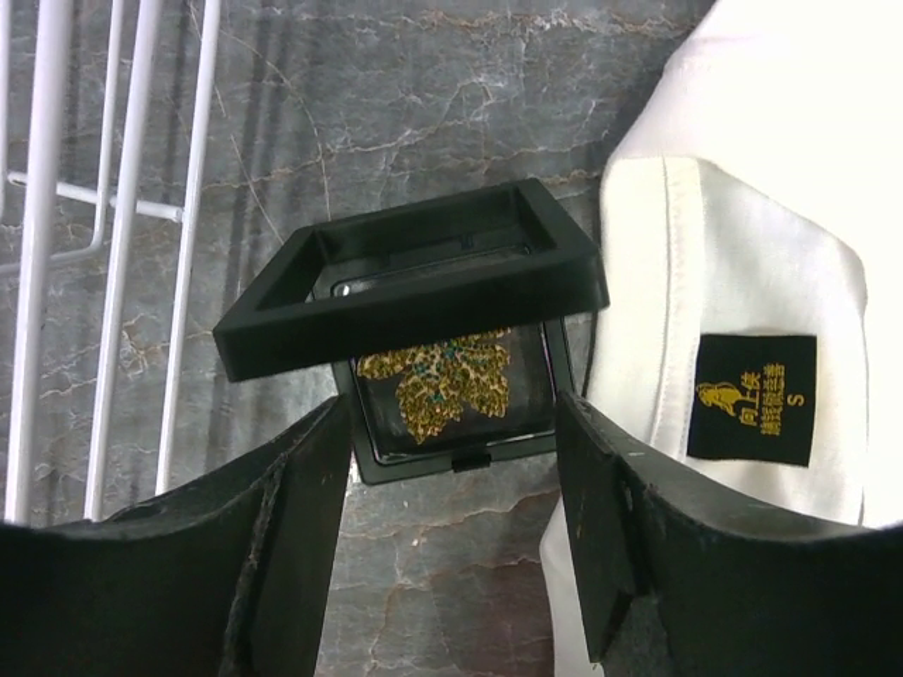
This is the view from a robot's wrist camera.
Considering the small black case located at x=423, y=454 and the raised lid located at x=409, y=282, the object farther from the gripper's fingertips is the raised lid.
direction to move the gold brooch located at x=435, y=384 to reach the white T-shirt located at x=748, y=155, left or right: right
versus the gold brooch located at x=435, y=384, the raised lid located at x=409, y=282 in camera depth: closer
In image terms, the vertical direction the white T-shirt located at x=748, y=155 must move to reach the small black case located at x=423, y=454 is down.
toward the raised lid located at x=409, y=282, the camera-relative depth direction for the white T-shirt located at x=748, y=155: closer
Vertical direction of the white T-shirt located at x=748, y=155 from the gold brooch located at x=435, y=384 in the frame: up
